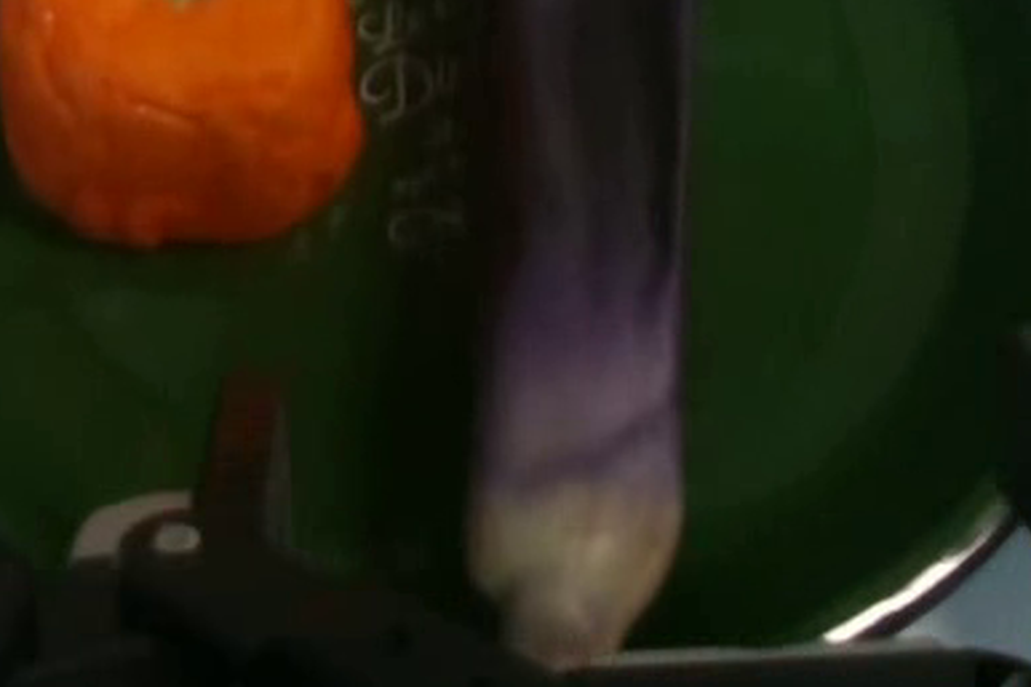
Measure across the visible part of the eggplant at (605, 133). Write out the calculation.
Physical size ≈ 2.8 cm
Endpoints: (501, 132), (688, 135)
Size in the image = √((688 − 501)² + (135 − 132)²) = 187 px
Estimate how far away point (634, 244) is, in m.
0.239
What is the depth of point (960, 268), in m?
0.265
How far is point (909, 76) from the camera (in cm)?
28.4
